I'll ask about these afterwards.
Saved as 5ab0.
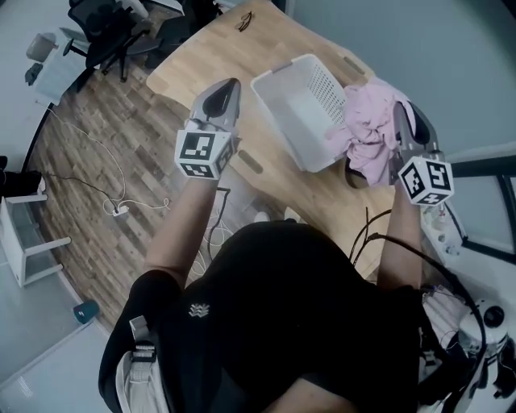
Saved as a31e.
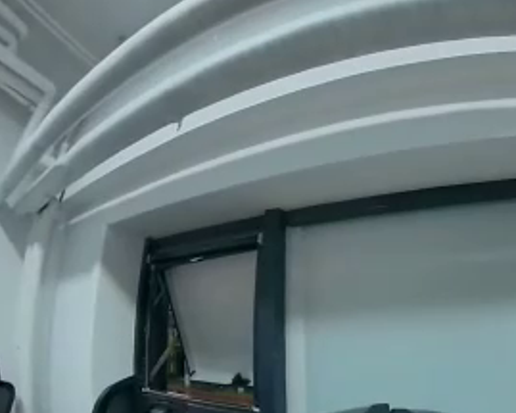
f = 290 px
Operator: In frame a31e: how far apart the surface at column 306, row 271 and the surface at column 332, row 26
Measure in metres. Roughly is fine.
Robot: I'd say 1.0 m.
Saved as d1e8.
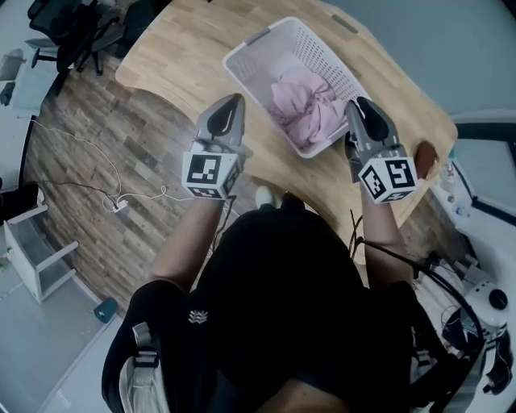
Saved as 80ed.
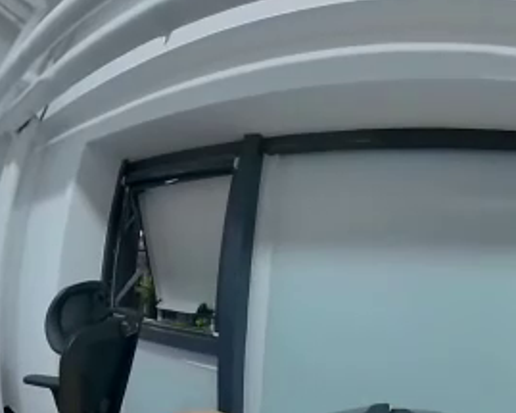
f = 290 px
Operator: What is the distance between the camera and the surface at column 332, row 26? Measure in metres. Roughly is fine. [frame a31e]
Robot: Close to 0.8 m.
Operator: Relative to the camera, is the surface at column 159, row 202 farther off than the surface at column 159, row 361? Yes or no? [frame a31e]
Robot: no
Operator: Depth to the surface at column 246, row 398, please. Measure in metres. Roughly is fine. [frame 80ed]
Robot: 1.1 m.
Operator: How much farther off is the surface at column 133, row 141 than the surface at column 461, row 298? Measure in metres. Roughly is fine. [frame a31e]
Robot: Something like 0.5 m.
